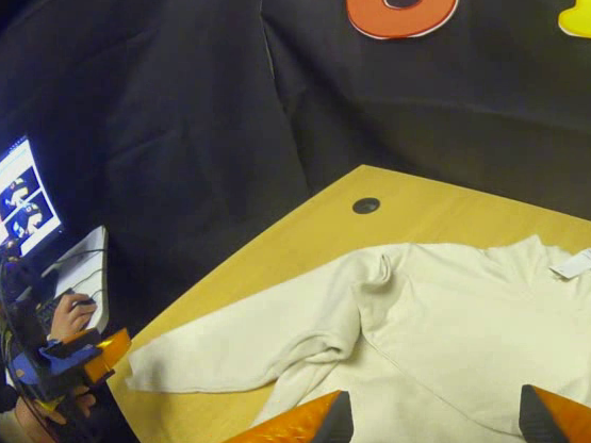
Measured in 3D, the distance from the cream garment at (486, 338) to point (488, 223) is 0.29 m.
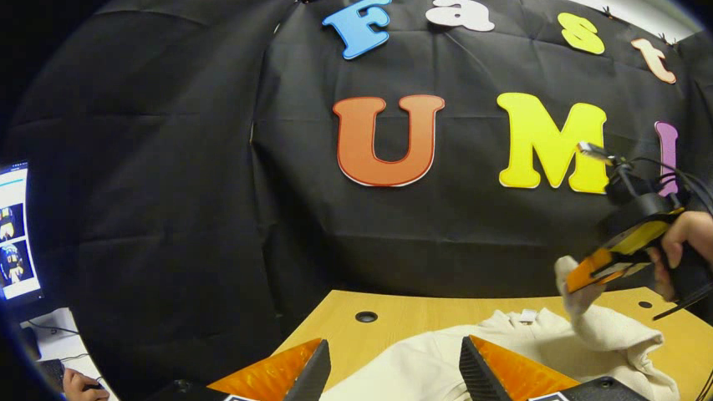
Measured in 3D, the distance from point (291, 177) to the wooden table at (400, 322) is 0.52 m.
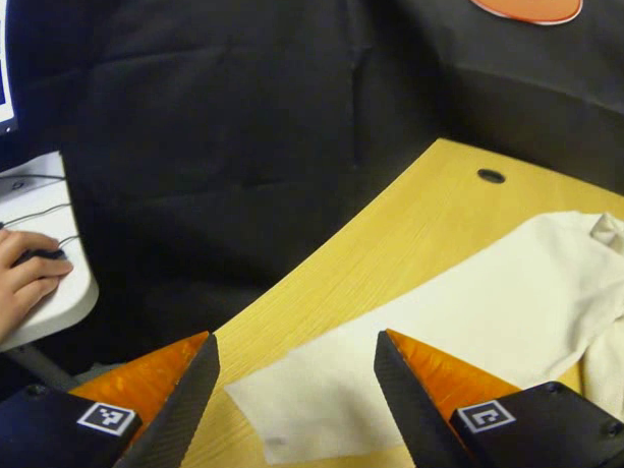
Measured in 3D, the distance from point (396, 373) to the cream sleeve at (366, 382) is 0.10 m.
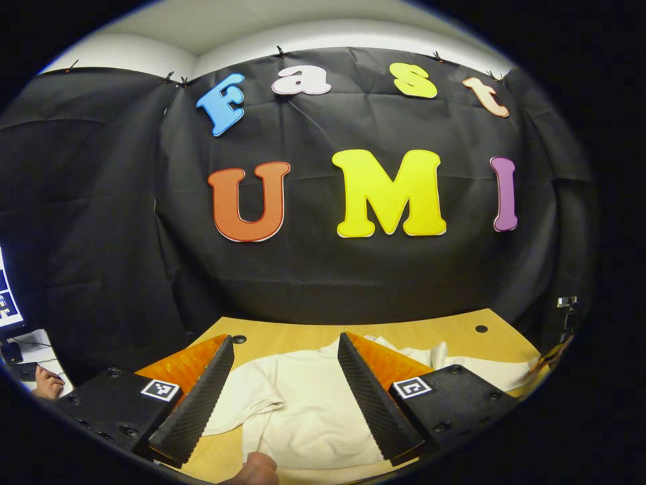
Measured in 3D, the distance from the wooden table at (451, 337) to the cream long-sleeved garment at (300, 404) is 0.53 m.
